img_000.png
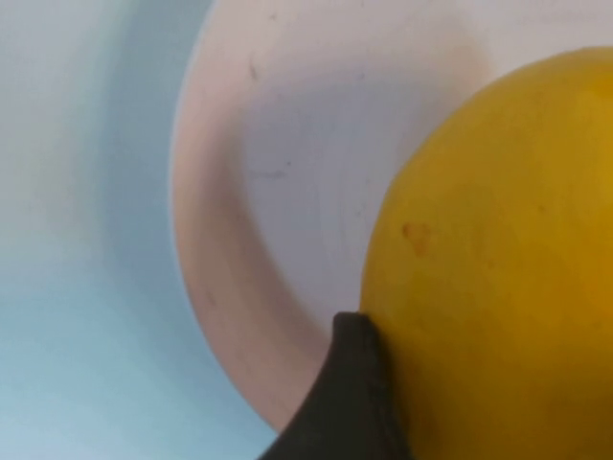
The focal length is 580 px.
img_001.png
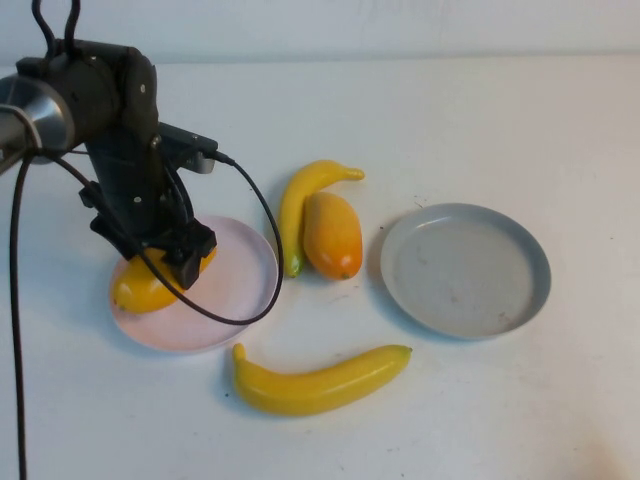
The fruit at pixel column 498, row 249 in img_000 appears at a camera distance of 0.087 m.
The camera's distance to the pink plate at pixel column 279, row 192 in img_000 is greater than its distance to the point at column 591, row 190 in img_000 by 0.082 m.
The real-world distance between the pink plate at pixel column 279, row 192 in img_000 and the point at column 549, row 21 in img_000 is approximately 0.082 m.
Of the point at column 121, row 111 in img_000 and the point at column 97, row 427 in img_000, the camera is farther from the point at column 97, row 427 in img_000.
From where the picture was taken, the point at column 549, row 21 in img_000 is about 0.146 m away.
